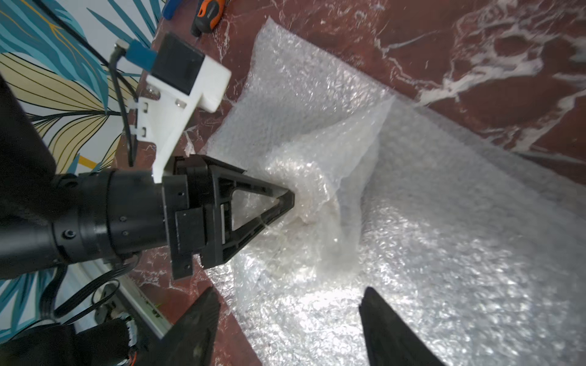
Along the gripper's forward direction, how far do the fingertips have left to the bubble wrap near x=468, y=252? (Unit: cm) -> about 7.7 cm
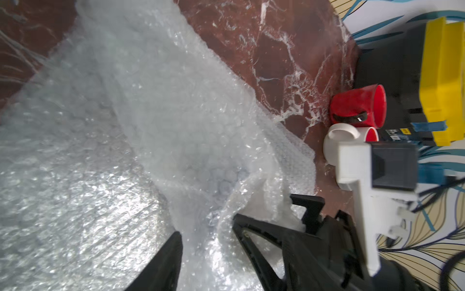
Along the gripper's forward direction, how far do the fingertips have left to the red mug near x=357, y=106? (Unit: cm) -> about 27.3 cm
